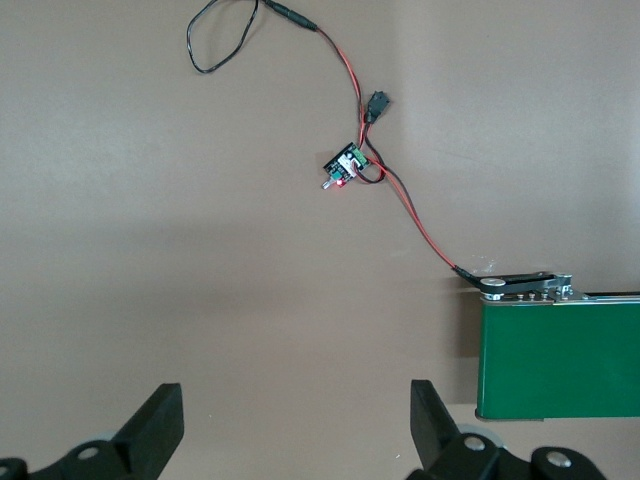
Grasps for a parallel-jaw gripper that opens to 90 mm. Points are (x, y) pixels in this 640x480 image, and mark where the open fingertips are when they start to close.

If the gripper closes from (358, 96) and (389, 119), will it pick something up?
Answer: Yes

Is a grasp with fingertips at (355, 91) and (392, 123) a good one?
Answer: Yes

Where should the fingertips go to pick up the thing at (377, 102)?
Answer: [[360, 97], [387, 118]]

